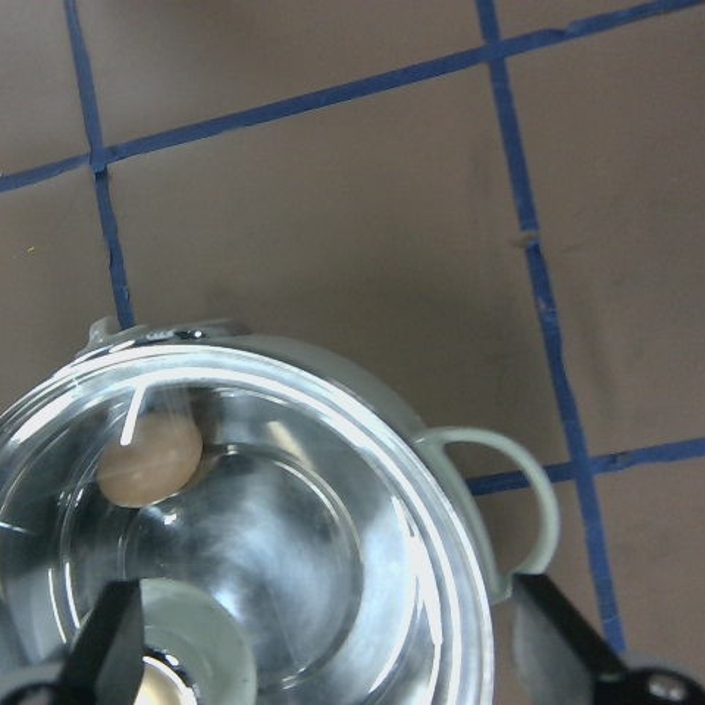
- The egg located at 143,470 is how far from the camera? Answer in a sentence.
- Looking through the camera, the egg located at 143,470 is about 344 mm away.
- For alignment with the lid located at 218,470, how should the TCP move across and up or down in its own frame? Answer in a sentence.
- The alignment correction needed for the lid located at 218,470 in the tool frame is 42 mm left and 23 mm down.
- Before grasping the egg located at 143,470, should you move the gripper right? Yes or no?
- no
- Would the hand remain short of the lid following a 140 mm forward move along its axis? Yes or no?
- yes
